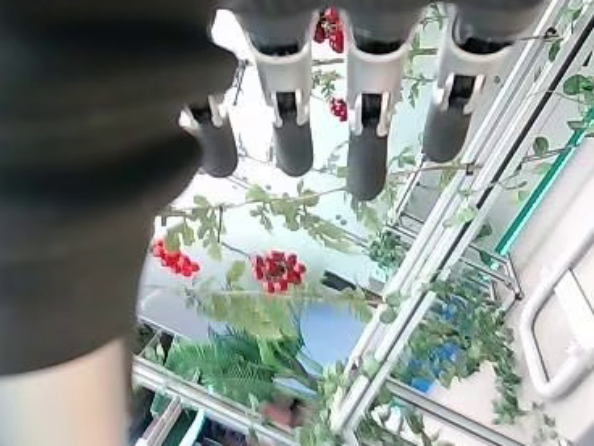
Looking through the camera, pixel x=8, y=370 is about 6.9 centimetres away.
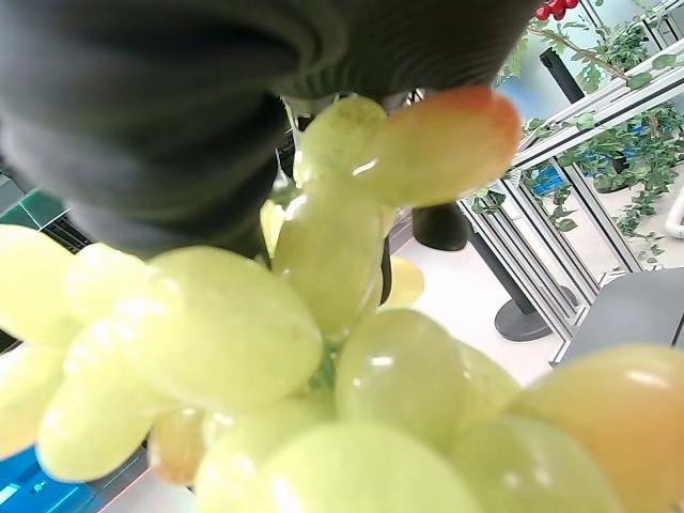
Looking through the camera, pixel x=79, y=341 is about 6.8 centimetres away.
